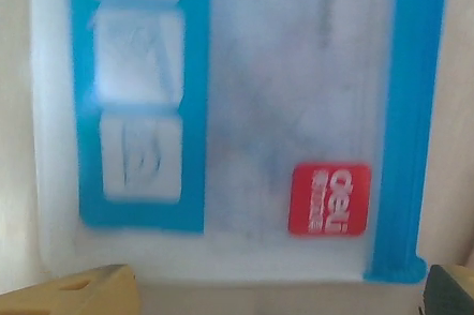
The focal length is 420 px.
[request] I need the width of the red label. Report lengths in cm.
[reply] 1.9 centimetres.
[request] depth from camera for the red label
Report lengths in cm.
[reply] 9.9 centimetres.
